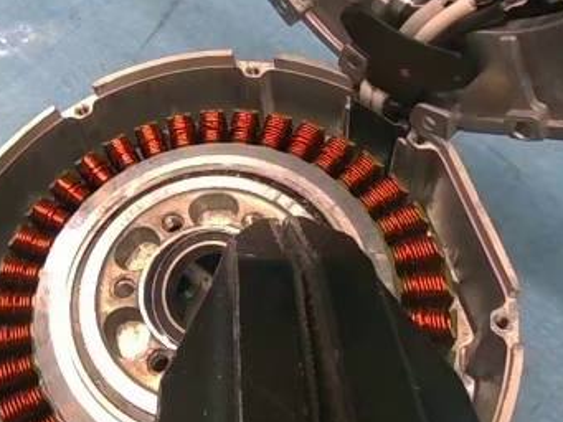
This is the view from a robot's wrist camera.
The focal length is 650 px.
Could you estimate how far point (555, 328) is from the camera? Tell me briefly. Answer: 14.1 cm or so.
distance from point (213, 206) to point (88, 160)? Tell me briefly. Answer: roughly 2.7 cm
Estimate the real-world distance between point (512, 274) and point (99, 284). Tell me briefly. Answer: Roughly 6.8 cm in a straight line.
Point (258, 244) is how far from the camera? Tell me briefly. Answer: Roughly 8.9 cm from the viewpoint.
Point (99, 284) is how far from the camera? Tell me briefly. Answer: About 11.4 cm from the camera.
